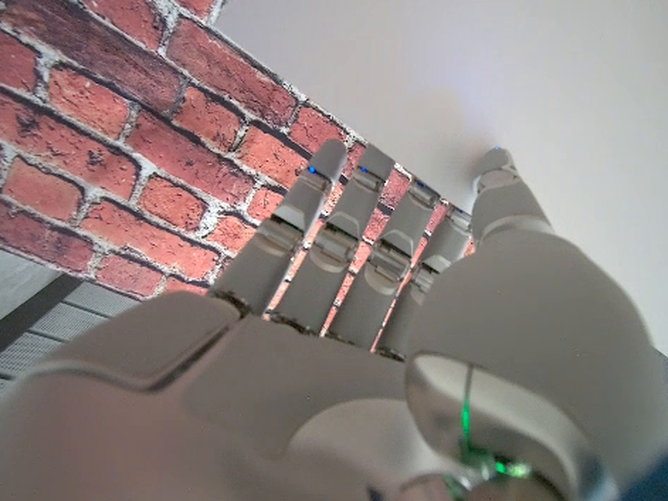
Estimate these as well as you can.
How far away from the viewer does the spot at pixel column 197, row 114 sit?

52.5 cm

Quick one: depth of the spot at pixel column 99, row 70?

49.7 cm

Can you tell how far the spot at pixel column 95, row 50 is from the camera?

48.9 cm

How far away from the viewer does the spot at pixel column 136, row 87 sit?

51.1 cm

